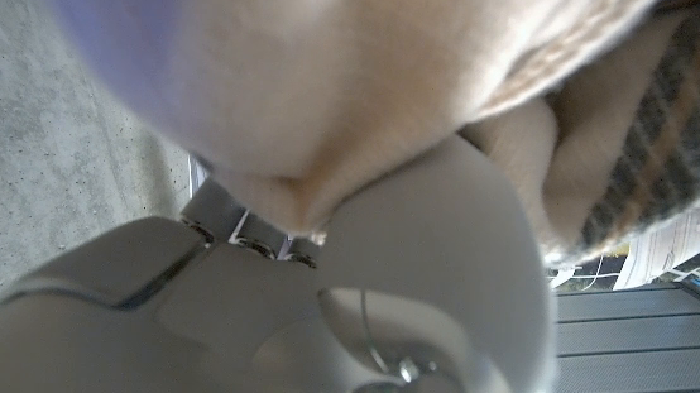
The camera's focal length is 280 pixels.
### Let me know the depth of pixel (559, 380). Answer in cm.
134.8 centimetres, roughly.

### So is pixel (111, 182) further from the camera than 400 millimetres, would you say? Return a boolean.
true

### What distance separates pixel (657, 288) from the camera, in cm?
Maybe 178.5 centimetres.

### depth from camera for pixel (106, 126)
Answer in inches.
I'd say 20.9 inches.

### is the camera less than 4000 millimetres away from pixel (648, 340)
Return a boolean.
true

